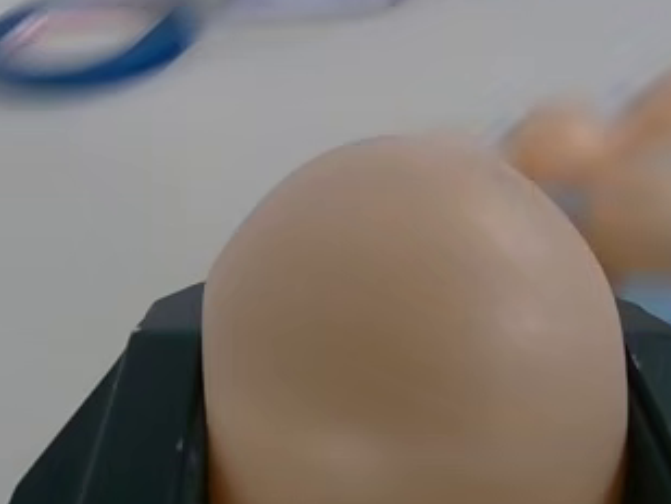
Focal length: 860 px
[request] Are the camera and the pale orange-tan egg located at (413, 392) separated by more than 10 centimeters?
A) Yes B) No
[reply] B)
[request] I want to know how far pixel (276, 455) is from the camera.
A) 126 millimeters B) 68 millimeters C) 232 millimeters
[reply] B)
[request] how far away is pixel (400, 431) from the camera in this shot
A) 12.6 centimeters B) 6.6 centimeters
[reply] B)
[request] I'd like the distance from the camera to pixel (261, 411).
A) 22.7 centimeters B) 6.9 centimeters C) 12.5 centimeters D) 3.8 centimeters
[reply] B)
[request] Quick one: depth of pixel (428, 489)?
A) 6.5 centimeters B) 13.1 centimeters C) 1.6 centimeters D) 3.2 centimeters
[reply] A)
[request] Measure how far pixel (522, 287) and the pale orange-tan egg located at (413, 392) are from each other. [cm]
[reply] 1.2 centimeters
